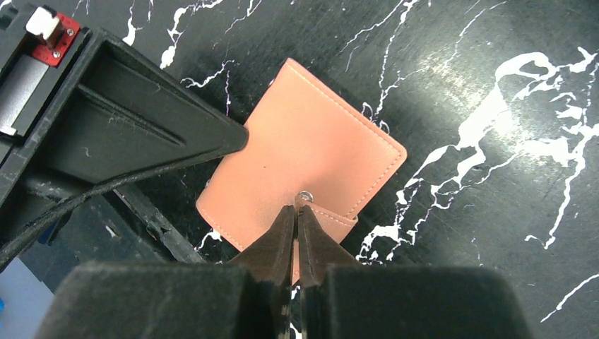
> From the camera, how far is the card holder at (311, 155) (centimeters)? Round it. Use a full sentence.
The card holder at (311, 155) sits 16 centimeters from the camera.
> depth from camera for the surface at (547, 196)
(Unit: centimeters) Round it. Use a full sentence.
The estimated depth of the surface at (547, 196) from the camera is 14 centimeters.
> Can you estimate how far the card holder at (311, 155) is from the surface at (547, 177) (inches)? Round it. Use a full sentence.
The estimated distance from the card holder at (311, 155) to the surface at (547, 177) is 4 inches.
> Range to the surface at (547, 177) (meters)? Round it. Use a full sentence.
The distance between the lens and the surface at (547, 177) is 0.14 meters.
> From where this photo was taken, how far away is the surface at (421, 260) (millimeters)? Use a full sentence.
The estimated depth of the surface at (421, 260) from the camera is 166 millimeters.
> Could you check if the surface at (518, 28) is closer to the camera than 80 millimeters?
No
